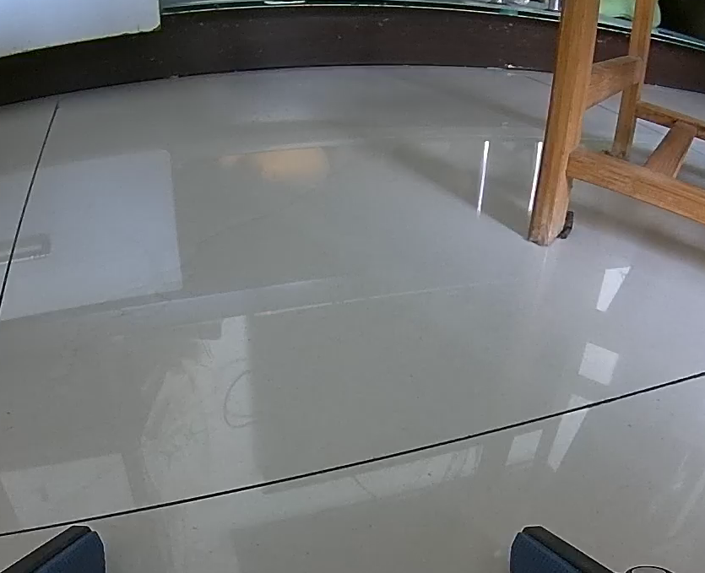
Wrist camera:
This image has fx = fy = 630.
[request] Report the depth value at the point at x=372, y=232. Reply in plain English.
[reply] I'd say 14.1 inches.
[request] How far is it from the point at x=180, y=170 over to the point at x=186, y=131? Reply in plain English.
[reply] About 3.9 inches.
[request] The point at x=436, y=137 to the point at x=24, y=355, how far? Reply in plain English.
[reply] That's roughly 15.2 inches.
